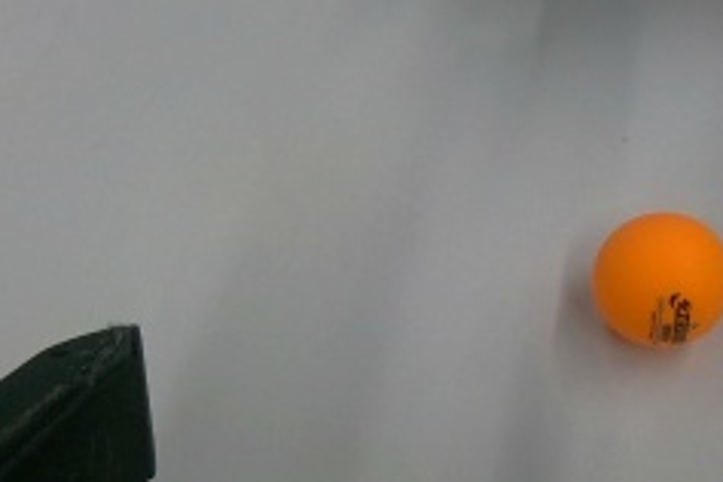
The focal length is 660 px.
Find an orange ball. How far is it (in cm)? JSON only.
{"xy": [663, 266], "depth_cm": 18.2}
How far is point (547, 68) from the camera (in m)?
0.269
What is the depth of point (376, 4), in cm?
30.2
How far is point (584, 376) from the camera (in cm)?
20.7
